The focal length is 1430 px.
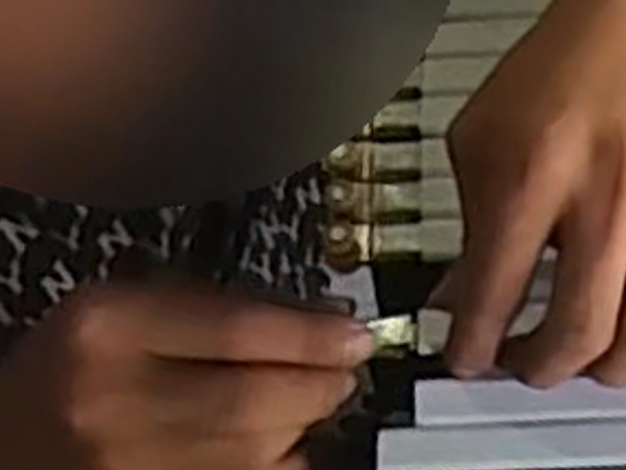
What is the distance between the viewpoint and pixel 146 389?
45.6 centimetres

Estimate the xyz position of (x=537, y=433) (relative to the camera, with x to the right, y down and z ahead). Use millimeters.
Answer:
(74, 66, 469)

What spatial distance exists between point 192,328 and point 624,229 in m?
0.141

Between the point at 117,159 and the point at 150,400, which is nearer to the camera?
the point at 150,400

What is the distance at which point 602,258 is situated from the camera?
0.428 metres

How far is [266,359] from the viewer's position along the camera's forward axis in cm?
46.3

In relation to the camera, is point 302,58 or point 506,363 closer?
point 506,363

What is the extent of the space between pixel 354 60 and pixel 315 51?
0.054 feet

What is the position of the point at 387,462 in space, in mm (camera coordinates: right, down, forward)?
(25, 75, 474)

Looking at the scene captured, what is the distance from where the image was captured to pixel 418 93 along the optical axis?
531 mm

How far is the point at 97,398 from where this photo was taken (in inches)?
17.95

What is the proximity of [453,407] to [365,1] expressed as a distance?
6.48 inches

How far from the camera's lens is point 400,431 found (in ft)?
1.564

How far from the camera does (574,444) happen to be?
1.533 feet

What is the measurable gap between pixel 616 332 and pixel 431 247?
0.303ft

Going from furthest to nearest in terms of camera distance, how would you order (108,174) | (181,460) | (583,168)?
(108,174) > (181,460) > (583,168)

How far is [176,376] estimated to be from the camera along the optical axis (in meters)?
0.459

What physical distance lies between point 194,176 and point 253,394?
0.356ft

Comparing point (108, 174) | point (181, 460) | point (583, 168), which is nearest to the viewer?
point (583, 168)

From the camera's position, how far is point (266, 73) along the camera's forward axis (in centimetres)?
54.1

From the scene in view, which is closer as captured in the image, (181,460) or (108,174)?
(181,460)

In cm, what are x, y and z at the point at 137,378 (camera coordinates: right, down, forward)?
(-5.5, 4.5, 45.6)

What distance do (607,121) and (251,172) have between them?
16.5cm
